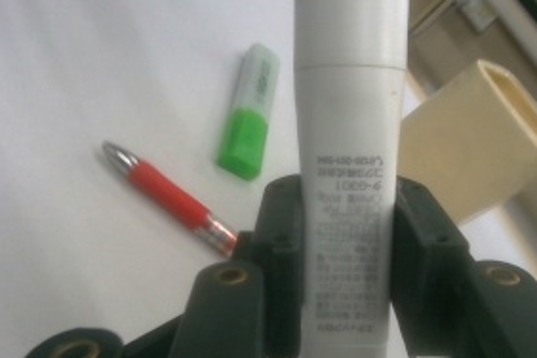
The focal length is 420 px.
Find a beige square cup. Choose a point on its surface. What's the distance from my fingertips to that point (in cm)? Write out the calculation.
Where the fingertips would meet: pixel (338, 205), depth ≈ 11.2 cm
Beige square cup: pixel (484, 143), depth ≈ 25.2 cm
Forward = object depth - fingertip depth = 25.2 - 11.2 = 14.0 cm
Right of the fingertips ≈ 10.0 cm
Down from the fingertips ≈ -2.9 cm
Total distance = √(forward² + right² + down²) = √(14.0² + 10.0² + (-2.9)²) = 17.4 cm
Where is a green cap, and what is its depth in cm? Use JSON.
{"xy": [248, 115], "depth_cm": 24.3}
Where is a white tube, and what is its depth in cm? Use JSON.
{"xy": [351, 124], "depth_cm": 8.4}
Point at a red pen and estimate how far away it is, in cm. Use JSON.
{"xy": [164, 197], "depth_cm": 18.3}
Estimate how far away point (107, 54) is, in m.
0.216
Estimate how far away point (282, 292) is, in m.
0.075
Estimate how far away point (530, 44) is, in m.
1.401
